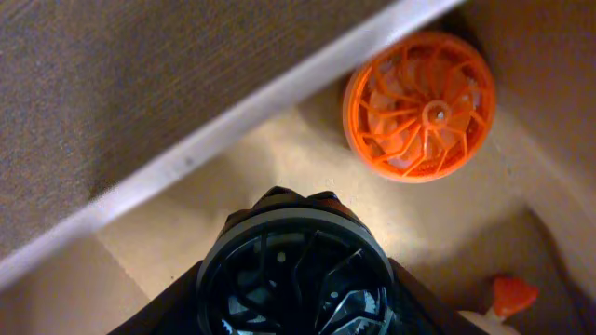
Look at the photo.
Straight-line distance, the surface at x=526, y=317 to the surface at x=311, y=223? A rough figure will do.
Around 151 millimeters.
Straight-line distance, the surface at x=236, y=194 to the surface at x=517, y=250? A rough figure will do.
Around 136 millimeters.
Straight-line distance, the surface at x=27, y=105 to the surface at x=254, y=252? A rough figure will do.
Around 132 millimeters.
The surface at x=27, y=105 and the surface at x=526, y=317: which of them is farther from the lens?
The surface at x=526, y=317.
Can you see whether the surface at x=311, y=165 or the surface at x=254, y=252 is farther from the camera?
The surface at x=311, y=165.
